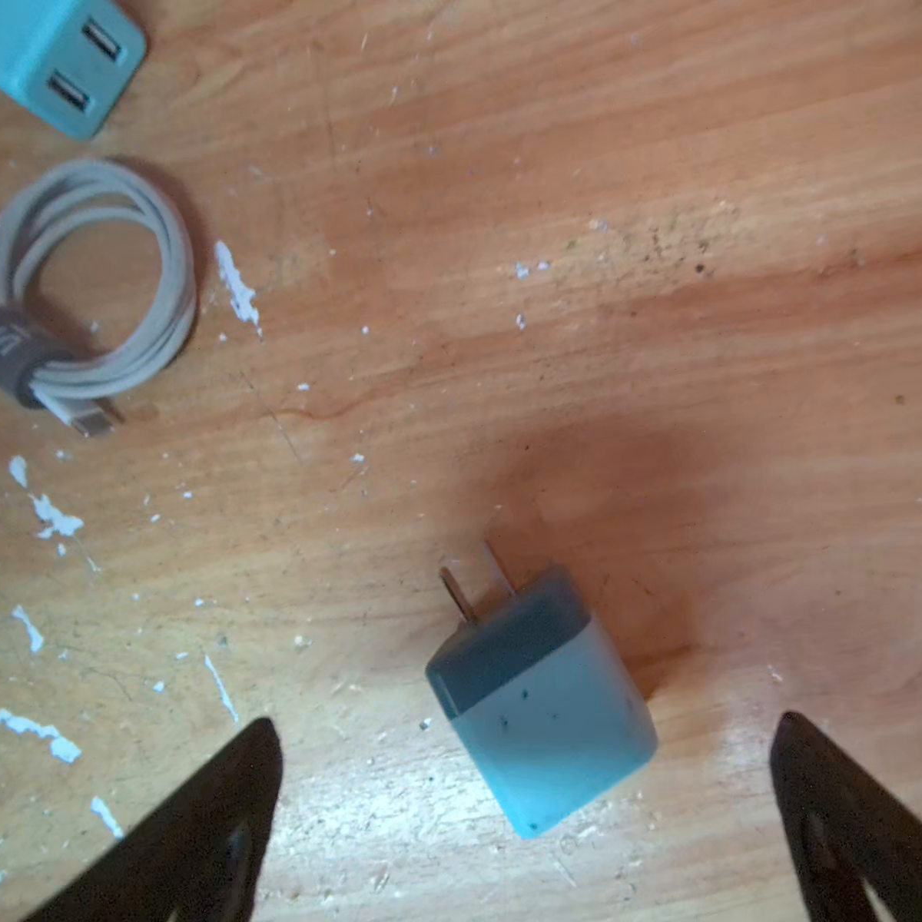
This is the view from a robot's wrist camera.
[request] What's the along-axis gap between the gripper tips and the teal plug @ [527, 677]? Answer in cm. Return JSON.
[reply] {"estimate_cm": 2.3}
